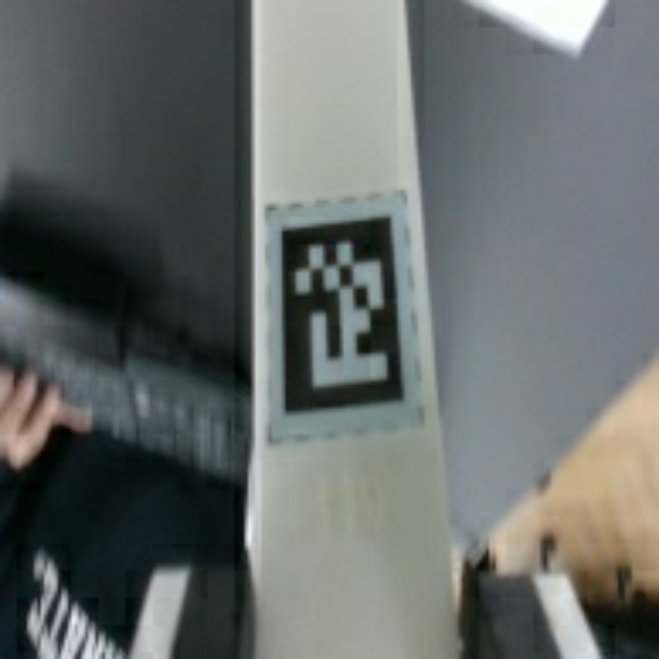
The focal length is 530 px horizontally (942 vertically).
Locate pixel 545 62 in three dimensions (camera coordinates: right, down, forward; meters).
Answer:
(0.115, -0.080, 0.289)

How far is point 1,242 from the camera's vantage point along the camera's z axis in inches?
18.19

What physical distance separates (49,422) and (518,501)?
516mm

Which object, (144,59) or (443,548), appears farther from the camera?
(144,59)

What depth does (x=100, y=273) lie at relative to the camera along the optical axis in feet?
1.55

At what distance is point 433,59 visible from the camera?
300 mm

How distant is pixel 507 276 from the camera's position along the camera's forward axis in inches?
15.26

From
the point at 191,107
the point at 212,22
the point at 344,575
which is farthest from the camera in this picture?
the point at 191,107

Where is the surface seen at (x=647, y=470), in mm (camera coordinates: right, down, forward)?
(1333, 333, 2286)

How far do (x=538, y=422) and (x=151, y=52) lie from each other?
365mm

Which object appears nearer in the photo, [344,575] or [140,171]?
[344,575]

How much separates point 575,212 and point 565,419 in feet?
0.54

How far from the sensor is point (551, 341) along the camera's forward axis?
16.45 inches

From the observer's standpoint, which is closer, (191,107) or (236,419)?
(191,107)

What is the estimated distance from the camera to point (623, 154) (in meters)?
0.31

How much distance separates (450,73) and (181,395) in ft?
1.14

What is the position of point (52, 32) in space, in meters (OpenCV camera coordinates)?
(-0.176, -0.106, 0.339)

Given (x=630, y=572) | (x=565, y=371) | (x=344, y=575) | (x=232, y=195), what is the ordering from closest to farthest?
(x=344, y=575), (x=232, y=195), (x=565, y=371), (x=630, y=572)

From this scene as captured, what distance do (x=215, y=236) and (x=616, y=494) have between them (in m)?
2.48

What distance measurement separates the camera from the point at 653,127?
299 millimetres

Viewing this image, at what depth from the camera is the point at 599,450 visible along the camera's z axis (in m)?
2.26

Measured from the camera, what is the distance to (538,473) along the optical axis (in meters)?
0.54

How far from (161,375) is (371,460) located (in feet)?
1.55
